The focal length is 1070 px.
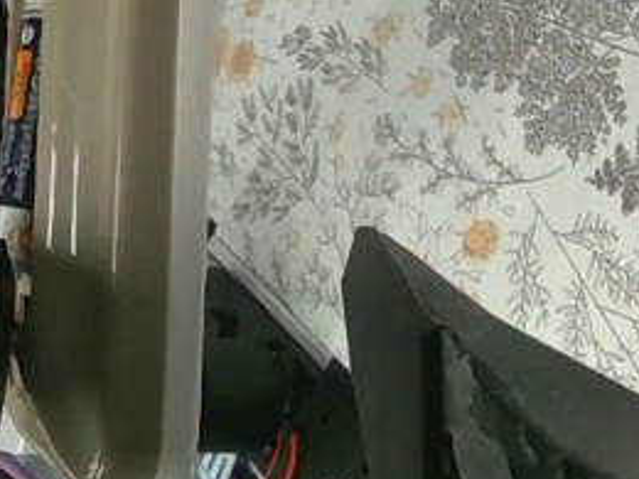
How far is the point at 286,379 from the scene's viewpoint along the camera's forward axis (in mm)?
591

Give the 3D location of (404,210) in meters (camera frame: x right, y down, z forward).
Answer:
(0.041, -0.016, 0.555)

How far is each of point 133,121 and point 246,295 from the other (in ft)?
1.706

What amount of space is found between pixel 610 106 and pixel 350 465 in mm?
221

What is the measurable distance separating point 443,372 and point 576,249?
38.0 cm

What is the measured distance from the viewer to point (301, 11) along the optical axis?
2.121ft

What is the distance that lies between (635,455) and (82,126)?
0.083 meters

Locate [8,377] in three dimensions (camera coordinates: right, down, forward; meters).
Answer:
(-0.043, 0.019, 0.144)

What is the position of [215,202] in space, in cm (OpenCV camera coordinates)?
(-7.0, -2.5, 69.5)

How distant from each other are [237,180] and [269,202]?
4.2 cm

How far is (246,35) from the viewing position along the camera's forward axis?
2.266 ft

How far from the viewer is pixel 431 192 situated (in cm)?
54.1

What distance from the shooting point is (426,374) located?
0.107 m

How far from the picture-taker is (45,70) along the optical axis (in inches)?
5.68

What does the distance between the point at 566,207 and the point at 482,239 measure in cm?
4.9

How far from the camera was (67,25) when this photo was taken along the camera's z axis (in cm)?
14.0

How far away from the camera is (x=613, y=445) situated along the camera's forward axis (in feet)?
0.262

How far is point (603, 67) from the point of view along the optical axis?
467 millimetres
